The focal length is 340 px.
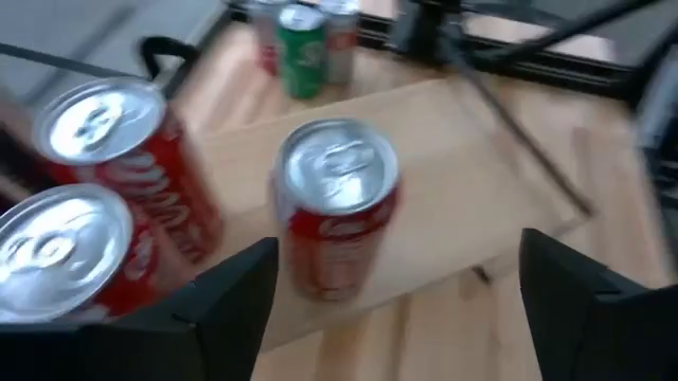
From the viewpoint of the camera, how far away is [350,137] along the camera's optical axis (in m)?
0.166

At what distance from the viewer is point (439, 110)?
0.352 metres

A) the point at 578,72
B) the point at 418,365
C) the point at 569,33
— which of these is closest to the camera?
the point at 418,365

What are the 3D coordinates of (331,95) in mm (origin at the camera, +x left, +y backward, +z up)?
(17, -562, 160)

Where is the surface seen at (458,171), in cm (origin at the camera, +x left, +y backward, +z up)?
(-10.7, -31.3, 1.9)

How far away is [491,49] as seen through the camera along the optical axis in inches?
25.06

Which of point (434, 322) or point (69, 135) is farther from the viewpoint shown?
point (434, 322)

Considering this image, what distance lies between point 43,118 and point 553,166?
1.884 ft

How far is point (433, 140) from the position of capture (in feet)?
1.087

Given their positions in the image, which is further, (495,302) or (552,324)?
(495,302)

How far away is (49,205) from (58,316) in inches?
1.86

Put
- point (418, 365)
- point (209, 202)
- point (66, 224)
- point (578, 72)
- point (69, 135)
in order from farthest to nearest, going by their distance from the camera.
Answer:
point (578, 72) > point (418, 365) > point (209, 202) > point (69, 135) > point (66, 224)

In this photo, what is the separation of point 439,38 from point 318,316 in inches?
20.84

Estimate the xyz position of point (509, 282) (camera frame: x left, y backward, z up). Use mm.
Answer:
(-202, -410, -107)

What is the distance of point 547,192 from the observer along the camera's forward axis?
0.484 metres

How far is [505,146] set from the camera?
1.725ft

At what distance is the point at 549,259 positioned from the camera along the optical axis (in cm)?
8.4

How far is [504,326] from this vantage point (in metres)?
0.384

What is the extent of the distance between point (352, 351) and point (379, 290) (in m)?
0.147

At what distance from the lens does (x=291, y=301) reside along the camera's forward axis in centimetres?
24.2

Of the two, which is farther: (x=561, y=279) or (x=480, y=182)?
(x=480, y=182)

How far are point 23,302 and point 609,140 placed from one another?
2.299 ft

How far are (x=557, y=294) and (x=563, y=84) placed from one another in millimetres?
663
